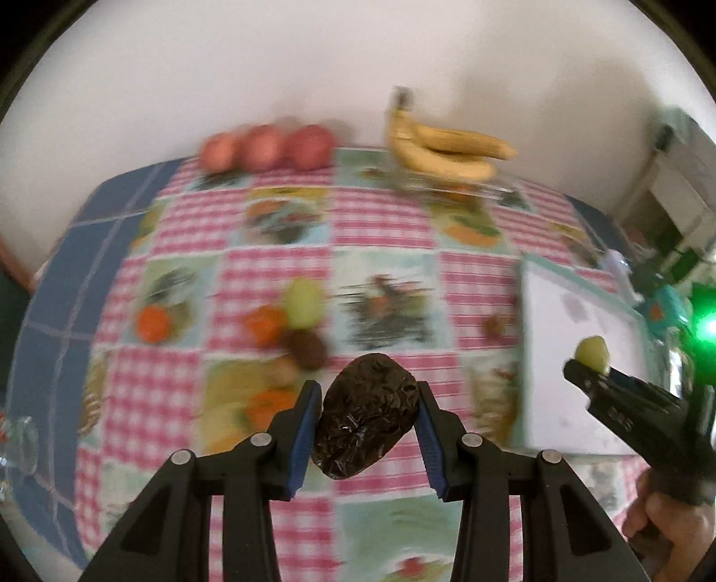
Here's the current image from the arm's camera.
Should the photographer's focus distance for the green fruit @ (302, 297) be set farther or nearer compared with that for the dark brown wrinkled fruit @ (371, 403)? Answer: Farther.
To drag a selection box from the center of the dark brown wrinkled fruit @ (371, 403) to the center of the green fruit @ (302, 297) in top-origin pixel coordinates, would the y displacement be negative or positive? Answer: Negative.
